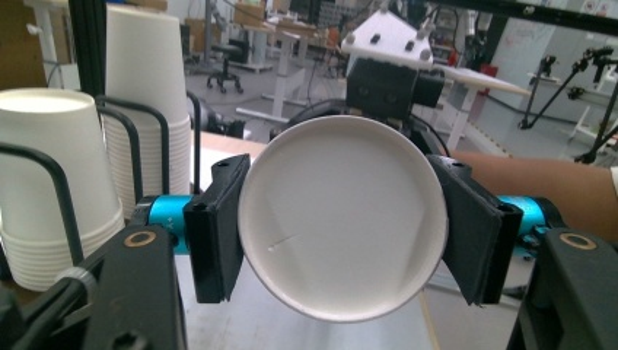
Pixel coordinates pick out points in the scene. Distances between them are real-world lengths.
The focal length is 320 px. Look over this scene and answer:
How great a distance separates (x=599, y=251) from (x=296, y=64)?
3385 mm

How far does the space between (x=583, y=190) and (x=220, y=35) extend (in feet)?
13.39

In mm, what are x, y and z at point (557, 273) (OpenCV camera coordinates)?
(47, 19, 59)

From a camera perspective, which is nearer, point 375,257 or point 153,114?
point 375,257

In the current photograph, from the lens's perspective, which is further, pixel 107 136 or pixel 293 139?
pixel 107 136

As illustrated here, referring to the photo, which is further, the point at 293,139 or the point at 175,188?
the point at 175,188

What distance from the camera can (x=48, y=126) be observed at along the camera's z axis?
187 mm

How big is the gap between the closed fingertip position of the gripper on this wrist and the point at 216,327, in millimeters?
184

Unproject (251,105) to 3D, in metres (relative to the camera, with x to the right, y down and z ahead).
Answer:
(-0.540, -0.652, 3.036)

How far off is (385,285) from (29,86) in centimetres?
268.9

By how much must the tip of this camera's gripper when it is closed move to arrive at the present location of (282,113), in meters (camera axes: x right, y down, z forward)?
(-0.252, -0.576, 2.863)

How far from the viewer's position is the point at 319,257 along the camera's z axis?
0.298ft

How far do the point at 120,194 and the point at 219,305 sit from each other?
145 mm

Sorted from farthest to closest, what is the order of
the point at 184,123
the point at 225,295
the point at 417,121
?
1. the point at 184,123
2. the point at 417,121
3. the point at 225,295

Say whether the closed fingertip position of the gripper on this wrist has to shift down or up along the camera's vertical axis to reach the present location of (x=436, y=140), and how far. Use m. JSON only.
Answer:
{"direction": "up", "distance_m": 0.028}

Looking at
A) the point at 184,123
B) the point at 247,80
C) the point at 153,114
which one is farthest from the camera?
the point at 247,80

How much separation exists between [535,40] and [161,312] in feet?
15.04

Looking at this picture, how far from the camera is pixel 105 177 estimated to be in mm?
230

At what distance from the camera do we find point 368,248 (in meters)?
0.09

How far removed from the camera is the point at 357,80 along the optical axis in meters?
0.19

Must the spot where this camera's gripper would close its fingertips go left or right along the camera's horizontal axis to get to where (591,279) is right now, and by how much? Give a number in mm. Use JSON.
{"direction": "right", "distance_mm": 40}

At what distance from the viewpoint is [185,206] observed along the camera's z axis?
7.8cm

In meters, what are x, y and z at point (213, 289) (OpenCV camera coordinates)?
(-0.024, 0.030, 0.080)

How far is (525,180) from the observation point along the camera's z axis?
291 millimetres

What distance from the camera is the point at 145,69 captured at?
259 millimetres

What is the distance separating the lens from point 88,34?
1089 millimetres

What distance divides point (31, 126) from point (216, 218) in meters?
0.18
